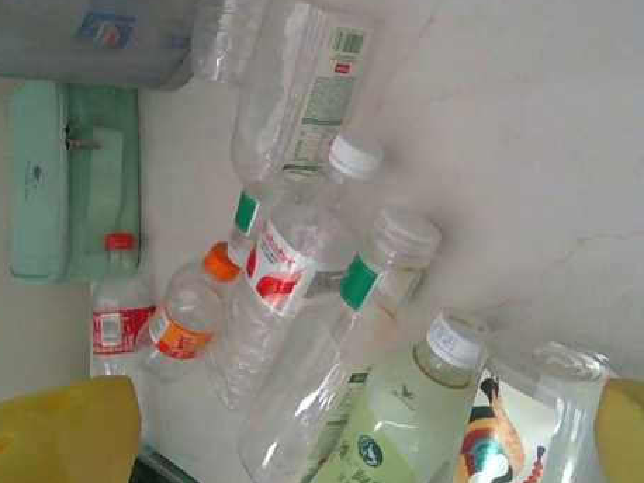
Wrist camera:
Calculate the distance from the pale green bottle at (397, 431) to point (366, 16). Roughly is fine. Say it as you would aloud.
eleven inches
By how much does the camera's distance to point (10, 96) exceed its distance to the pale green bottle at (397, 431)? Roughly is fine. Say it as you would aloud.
nineteen inches
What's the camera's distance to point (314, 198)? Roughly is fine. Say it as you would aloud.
fourteen inches
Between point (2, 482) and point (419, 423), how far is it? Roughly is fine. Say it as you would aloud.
nine inches
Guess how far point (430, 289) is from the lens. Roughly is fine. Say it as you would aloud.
thirteen inches
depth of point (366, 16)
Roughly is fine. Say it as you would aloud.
fifteen inches
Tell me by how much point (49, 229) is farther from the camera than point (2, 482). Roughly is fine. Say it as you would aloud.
twenty-two inches
